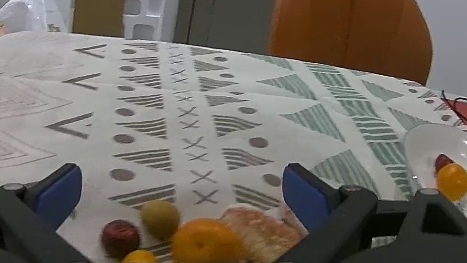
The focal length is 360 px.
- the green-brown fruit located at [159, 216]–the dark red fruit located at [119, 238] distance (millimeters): 31
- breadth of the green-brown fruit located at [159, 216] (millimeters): 25
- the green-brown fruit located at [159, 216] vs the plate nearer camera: green-brown fruit
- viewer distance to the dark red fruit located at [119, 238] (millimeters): 203
